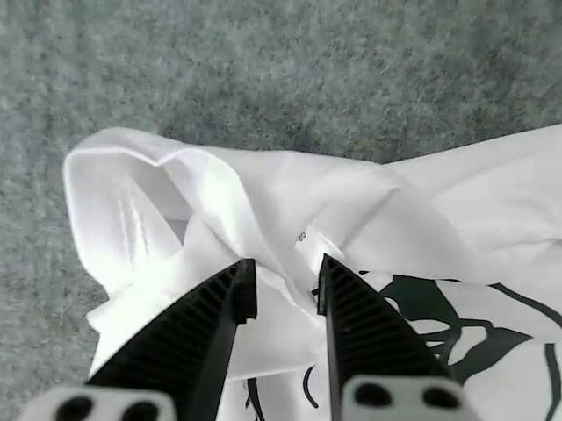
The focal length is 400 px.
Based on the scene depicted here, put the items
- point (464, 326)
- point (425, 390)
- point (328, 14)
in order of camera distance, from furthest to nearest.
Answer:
point (464, 326)
point (328, 14)
point (425, 390)

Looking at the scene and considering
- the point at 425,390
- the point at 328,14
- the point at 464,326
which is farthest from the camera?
the point at 464,326

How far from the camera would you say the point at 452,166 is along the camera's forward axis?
14.5 cm

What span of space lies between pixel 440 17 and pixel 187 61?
0.087 m

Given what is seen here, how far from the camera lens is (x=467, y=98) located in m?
0.142

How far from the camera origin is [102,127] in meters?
0.143

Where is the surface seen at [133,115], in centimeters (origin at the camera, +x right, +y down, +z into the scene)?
(-4.9, -3.2, 14.2)

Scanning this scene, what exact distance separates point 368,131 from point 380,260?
0.048 m

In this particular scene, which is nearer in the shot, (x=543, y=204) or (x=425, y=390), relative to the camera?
(x=425, y=390)

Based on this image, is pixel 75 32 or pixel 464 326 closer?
pixel 75 32

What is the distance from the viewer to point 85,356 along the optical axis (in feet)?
0.560

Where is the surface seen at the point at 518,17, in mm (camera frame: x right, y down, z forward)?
(84, -64, 135)

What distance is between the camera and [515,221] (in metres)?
0.145

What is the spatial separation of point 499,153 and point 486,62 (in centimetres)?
3.3

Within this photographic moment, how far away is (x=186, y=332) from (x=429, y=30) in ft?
0.404

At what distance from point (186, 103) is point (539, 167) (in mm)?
129

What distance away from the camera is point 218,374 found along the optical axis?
0.099m

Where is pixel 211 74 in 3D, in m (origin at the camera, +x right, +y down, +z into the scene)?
(-0.020, -0.046, 0.139)

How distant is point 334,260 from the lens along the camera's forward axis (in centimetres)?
12.5

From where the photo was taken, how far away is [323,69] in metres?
0.139

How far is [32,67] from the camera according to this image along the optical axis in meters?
0.137

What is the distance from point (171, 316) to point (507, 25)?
0.143 meters
